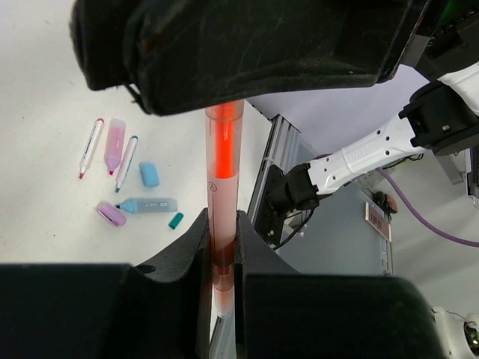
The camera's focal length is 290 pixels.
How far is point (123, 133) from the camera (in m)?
0.503
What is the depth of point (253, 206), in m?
0.637
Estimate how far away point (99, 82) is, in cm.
4.5
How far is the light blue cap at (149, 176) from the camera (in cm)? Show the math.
Real size ≈ 4.4 cm
Edges: (146, 162), (152, 186)
Size in pixels = √((152 − 146)² + (186 − 162)²) = 25 px
Depth = focal length × real size / size in pixels = 290 × 4.4 / 25 = 51.0 cm
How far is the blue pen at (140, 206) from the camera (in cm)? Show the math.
Real size ≈ 10.1 cm
Edges: (116, 206), (177, 206)
Size in pixels = 177 − 116 = 61 px
Depth = focal length × real size / size in pixels = 290 × 10.1 / 61 = 48.0 cm
